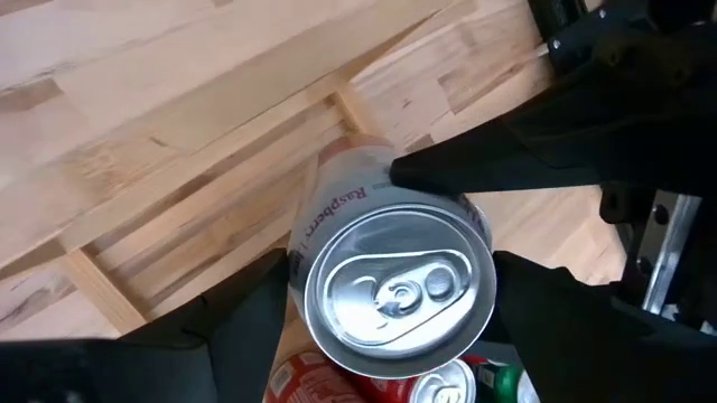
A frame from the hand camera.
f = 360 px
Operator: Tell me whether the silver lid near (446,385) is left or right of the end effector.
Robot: right
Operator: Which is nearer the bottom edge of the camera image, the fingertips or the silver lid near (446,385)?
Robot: the silver lid near (446,385)
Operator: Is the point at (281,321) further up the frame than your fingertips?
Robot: no
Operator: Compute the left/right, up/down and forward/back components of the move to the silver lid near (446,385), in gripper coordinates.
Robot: right 4.0 cm / down 13.3 cm / forward 7.6 cm
